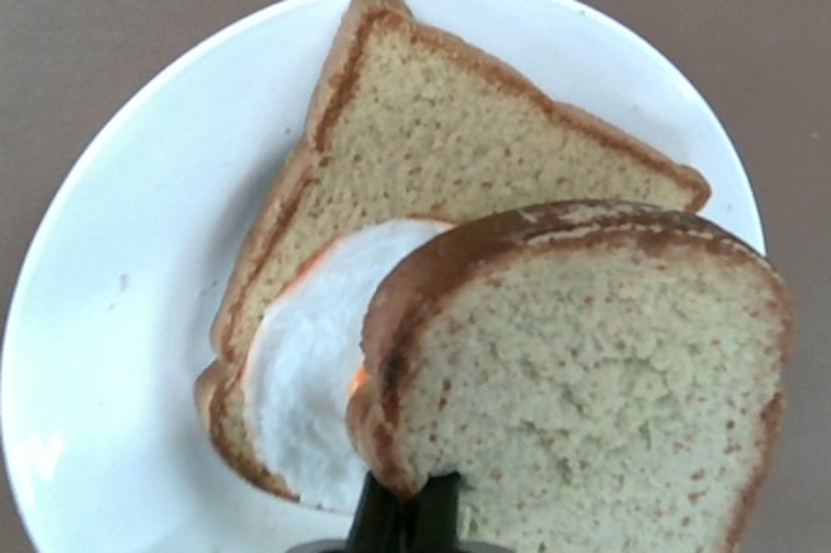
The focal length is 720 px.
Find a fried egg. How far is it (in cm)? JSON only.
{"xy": [312, 362], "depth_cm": 17.9}
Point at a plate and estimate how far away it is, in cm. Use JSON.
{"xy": [86, 362], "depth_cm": 17.5}
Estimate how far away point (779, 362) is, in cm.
16.6
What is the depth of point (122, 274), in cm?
17.4
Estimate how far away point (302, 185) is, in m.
0.172
